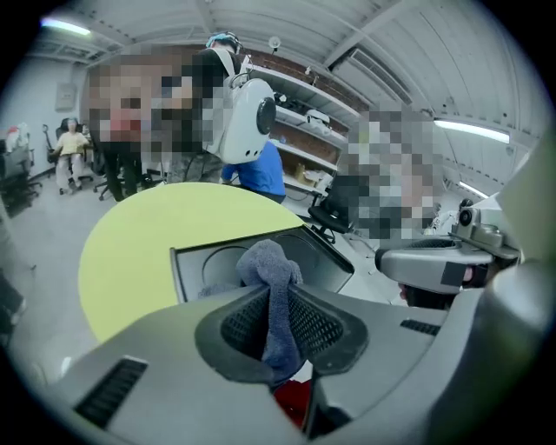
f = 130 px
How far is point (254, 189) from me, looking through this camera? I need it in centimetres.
108.6
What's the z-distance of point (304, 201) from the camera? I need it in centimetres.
271.7
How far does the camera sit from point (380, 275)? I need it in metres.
1.732
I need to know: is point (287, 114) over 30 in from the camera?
yes
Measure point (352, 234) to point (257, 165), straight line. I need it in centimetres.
247.6
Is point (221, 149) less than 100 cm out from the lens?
yes
